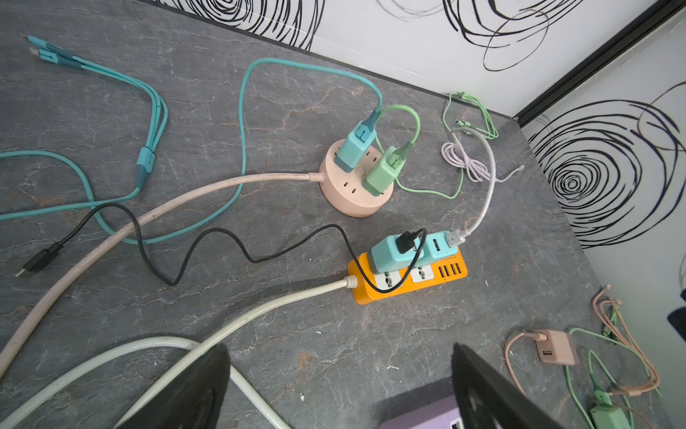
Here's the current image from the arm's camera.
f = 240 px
- Compared with the pink plug adapter at (555, 347), is the spot at (428, 72) closer to the camera? (yes/no)
= No.
- How far away does the spot at (357, 60) sit from the point where this was shot? In meters, please. Just the number.
= 0.484
- What distance separates the spot at (264, 353) from the camera? In meters, please. Just the number.
= 0.221
- Which has more distance from the camera: the spot at (588, 199) or the spot at (424, 210)?
= spot at (588, 199)
- From where this photo was taken, how far away is the spot at (476, 334)? In meters, please. Just the number.
= 0.322
- depth of the spot at (595, 415)
In meters, please. Just the number.
= 0.333
- Using depth, how far is the pink plug adapter at (555, 347) from the spot at (428, 72)? In meters, please. Just the number.
= 0.518
- What's the spatial distance between the spot at (264, 353) and the spot at (595, 415)? In meters, please. Just the number.
= 0.463
